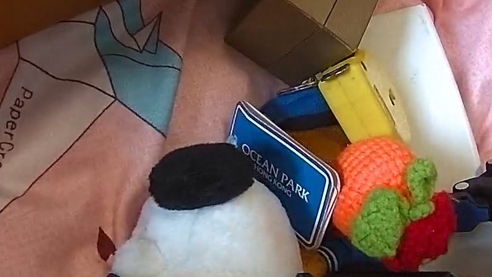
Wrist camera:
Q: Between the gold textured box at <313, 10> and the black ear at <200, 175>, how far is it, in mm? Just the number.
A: 84
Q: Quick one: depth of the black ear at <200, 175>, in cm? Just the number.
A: 14.2
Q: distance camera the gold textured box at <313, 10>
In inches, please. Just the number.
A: 6.8
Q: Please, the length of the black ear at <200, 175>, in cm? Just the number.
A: 3.3
